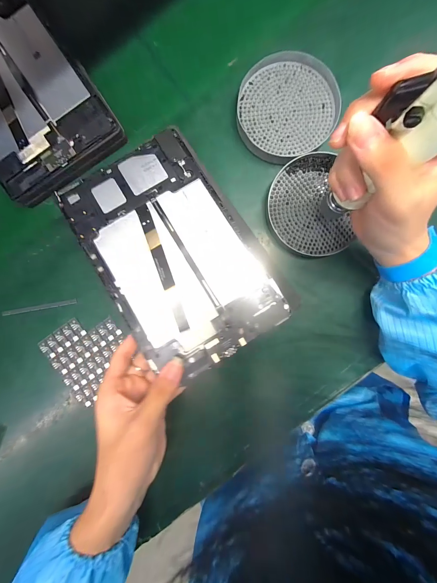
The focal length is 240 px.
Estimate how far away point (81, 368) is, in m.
0.30
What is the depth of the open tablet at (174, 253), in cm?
25.0
